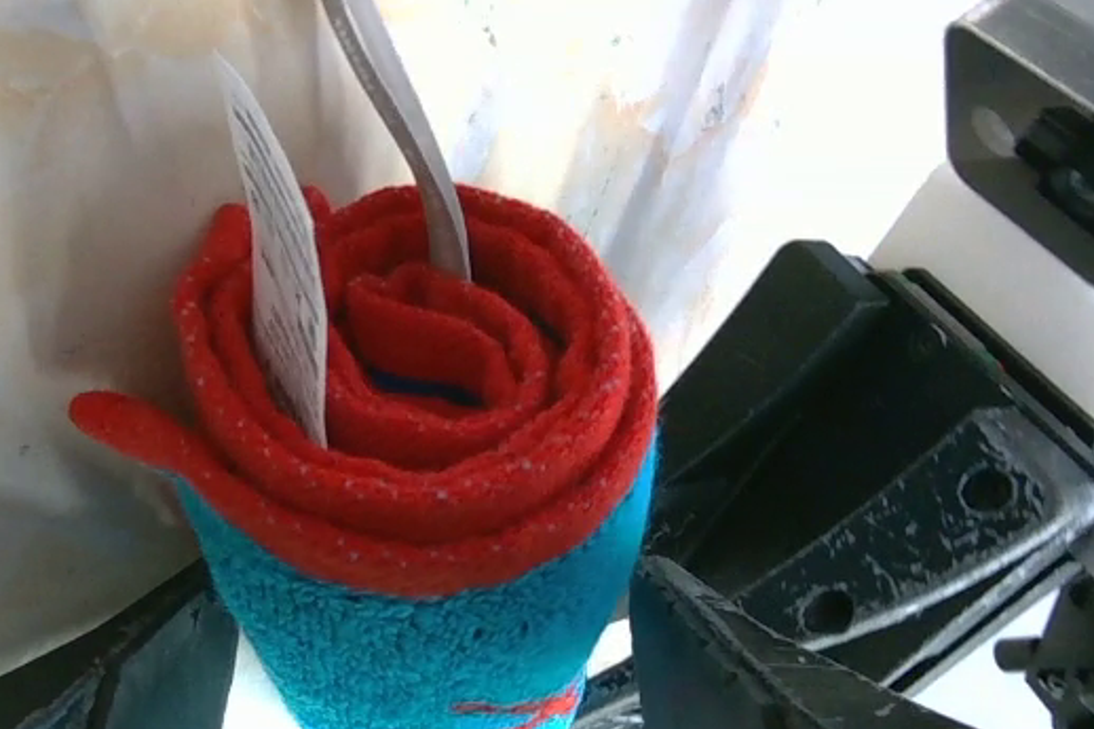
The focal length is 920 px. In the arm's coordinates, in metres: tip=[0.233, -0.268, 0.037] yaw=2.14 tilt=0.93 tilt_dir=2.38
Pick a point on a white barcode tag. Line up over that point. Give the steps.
White barcode tag: pixel (286, 265)
Going straight down, the gripper lands at: (302, 507)
Offset right in the image ≈ -0.019 m
Offset up in the image ≈ 0.062 m
Image right, in the arm's axes = (cos(yaw), sin(yaw)) = (cos(2.14), sin(2.14)) = (-0.539, 0.842)
Image up, in the arm's axes = (-sin(yaw), cos(yaw)) = (-0.842, -0.539)
Move = offset right · image right + offset up · image up = -0.019 · (-0.539, 0.842) + 0.062 · (-0.842, -0.539) = (-0.042, -0.049) m
Goal = tip + move = (0.233, -0.268) + (-0.042, -0.049) = (0.191, -0.317) m
Distance to move = √((-0.042)² + (-0.049)²) = 0.065 m
Lined up before the move (within 0.02 m)? 0.065 ≥ 0.02, so no
